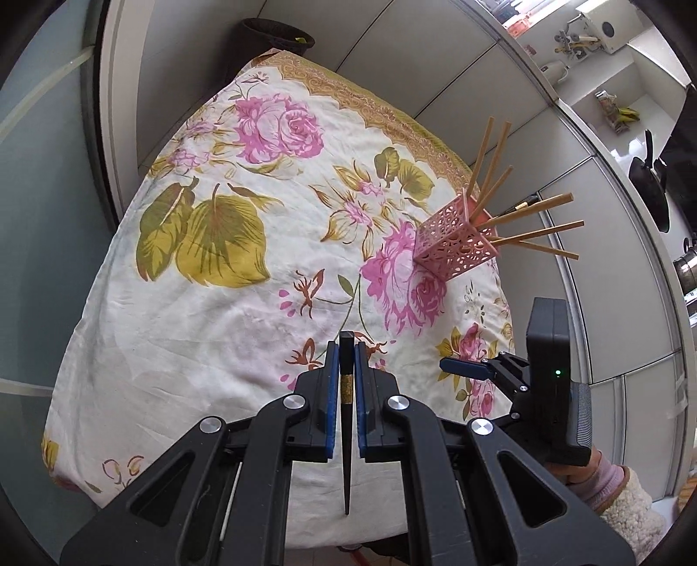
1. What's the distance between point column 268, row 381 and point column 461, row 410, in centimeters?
25.0 centimeters
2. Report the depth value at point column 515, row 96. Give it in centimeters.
76.7 centimeters
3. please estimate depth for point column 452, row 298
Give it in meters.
0.377 meters
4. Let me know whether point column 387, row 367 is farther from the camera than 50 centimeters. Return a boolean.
false
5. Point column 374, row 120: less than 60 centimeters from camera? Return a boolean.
true
